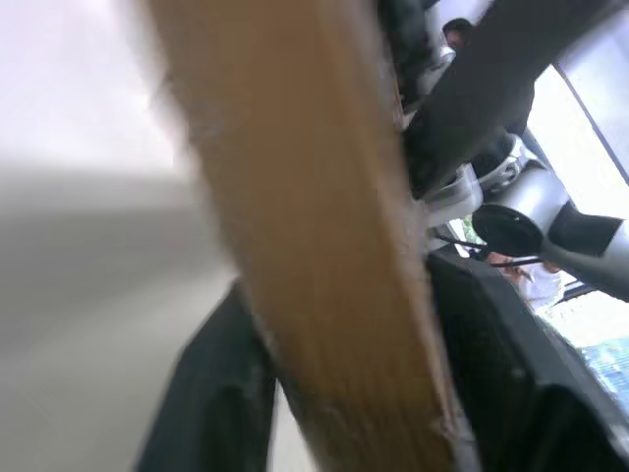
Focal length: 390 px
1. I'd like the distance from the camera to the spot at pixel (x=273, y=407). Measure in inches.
2.8
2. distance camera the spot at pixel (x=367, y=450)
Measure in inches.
2.6
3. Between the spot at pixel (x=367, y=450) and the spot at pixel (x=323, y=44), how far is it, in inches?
2.7
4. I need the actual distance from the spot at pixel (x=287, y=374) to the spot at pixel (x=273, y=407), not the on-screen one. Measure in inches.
0.4
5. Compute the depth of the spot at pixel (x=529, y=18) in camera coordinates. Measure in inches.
3.0
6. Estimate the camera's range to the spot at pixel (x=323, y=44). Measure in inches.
2.4
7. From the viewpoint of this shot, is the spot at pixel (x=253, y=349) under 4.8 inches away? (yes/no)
Yes
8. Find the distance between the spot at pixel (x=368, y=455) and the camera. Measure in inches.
2.6
